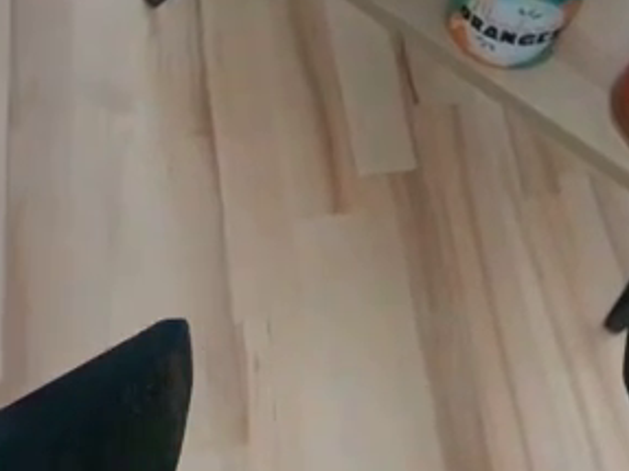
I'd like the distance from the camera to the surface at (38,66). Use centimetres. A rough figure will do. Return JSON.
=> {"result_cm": 51}
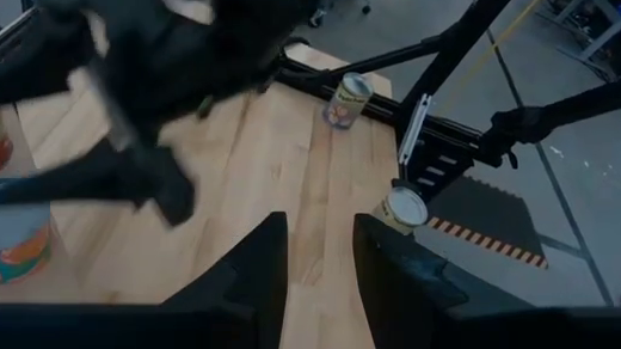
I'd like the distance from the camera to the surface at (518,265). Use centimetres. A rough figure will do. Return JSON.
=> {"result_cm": 226}
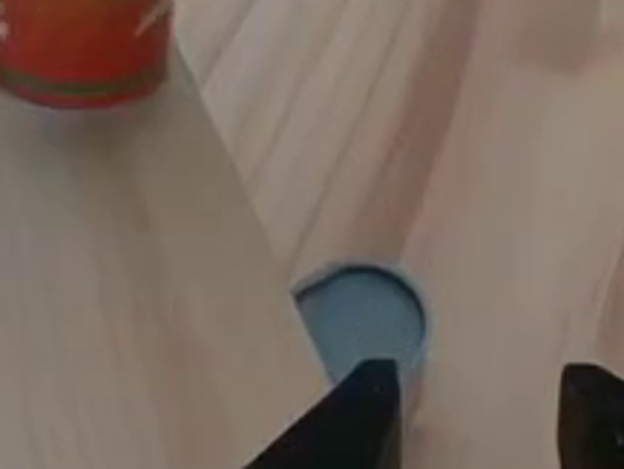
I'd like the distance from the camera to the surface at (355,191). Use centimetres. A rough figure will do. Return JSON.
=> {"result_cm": 51}
